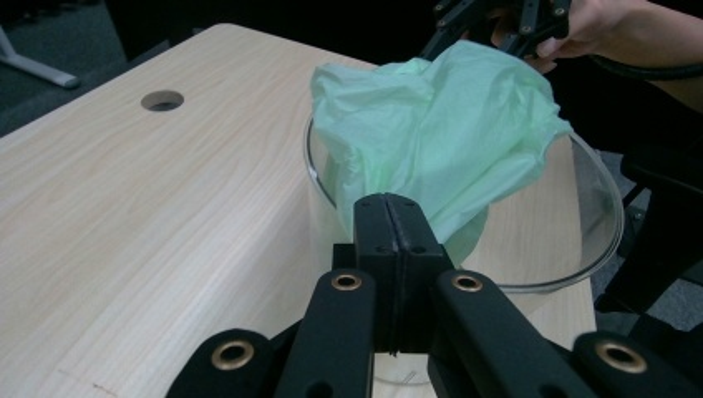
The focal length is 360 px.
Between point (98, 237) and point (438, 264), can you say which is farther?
point (98, 237)

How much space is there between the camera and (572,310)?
0.314 metres

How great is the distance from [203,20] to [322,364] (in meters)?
1.702

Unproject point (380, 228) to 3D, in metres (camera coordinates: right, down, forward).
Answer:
(0.007, 0.007, 0.093)

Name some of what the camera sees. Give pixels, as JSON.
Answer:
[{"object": "film", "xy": [423, 148]}]

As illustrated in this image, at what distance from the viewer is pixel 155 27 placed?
141.9 cm

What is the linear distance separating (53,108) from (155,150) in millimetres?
1494

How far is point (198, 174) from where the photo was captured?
0.371m

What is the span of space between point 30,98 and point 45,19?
2.643ft

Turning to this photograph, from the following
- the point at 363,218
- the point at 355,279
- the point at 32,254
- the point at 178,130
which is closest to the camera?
the point at 355,279

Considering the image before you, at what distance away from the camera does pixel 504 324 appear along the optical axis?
0.198 feet

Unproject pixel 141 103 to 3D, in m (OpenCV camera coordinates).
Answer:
(-0.260, -0.119, 0.444)

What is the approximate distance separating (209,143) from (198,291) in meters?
0.187

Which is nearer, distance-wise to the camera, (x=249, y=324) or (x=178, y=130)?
(x=249, y=324)

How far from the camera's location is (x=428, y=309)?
82mm

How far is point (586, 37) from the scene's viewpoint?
0.318m

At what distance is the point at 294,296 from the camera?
0.292 meters

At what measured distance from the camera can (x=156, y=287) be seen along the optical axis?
0.926 feet
